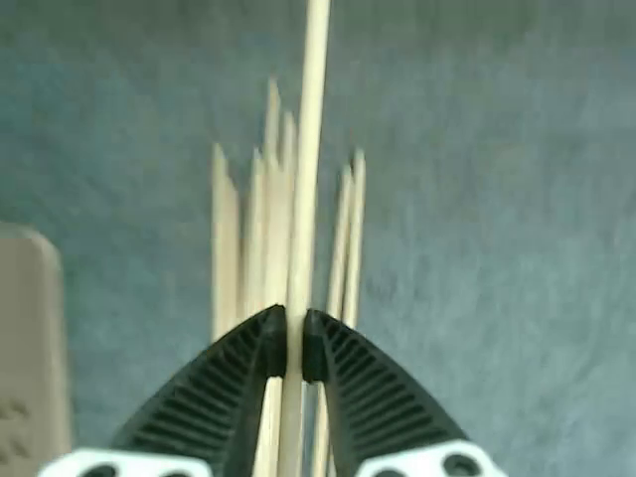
pixel (337,399) z-depth = 3.8 inches
pixel (148,270) distance to camera = 9.3 inches
camera range to pixel (174,279) = 9.3 inches
